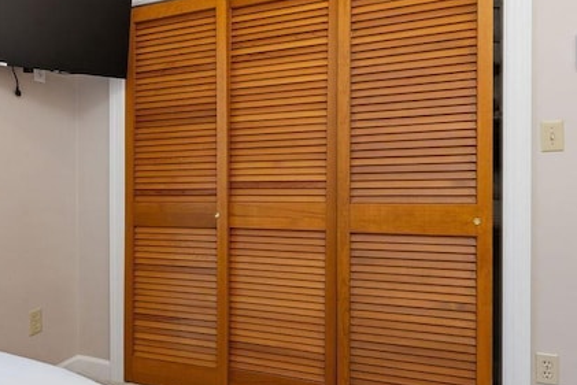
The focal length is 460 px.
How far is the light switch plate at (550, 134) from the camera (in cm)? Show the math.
Edge pixels: (552, 120), (552, 152)
True size ~ 11.3 cm
Size in pixels = 152 - 120 = 32 px
Depth = focal length * true size / size in pixels = 460 * 11.3 / 32 = 162.4 cm
